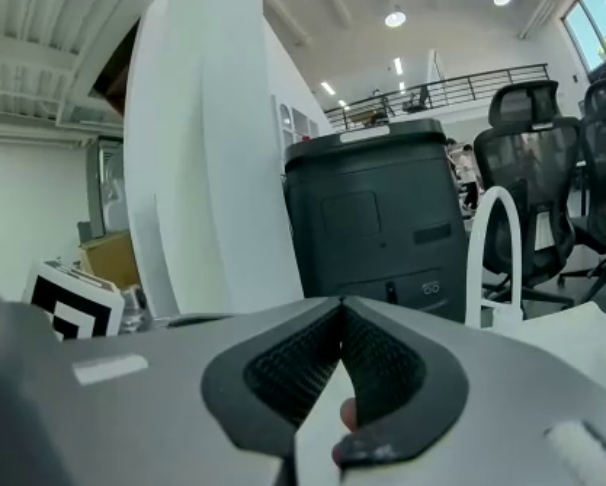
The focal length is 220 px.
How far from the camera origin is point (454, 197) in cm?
52.4

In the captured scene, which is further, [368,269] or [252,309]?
[368,269]

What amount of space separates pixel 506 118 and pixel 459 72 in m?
5.683

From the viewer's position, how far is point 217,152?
393 mm

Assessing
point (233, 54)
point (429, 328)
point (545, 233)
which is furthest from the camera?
point (545, 233)

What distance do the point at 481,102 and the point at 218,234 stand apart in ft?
19.615

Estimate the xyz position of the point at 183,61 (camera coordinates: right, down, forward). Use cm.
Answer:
(-28.5, -37.3, 35.9)

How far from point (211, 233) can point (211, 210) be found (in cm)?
4.2

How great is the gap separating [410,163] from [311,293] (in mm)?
475

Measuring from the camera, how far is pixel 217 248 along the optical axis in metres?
0.403

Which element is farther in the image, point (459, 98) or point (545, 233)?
point (459, 98)

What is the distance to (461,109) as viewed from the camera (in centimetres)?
366.1

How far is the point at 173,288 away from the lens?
513mm

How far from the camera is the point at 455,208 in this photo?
52.7 cm

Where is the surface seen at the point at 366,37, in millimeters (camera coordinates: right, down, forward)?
(1446, -5143, 3802)

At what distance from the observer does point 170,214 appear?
1.490ft

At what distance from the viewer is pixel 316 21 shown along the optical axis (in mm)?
3729

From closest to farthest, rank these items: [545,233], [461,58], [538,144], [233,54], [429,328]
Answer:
[429,328], [233,54], [538,144], [545,233], [461,58]

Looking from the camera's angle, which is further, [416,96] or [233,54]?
[416,96]

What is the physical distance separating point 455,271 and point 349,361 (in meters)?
0.599

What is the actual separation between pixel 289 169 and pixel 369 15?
242.79 inches

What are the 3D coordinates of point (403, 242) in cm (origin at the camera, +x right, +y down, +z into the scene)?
(26.9, 0.6, 55.8)

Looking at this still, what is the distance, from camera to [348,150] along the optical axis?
54.5 centimetres
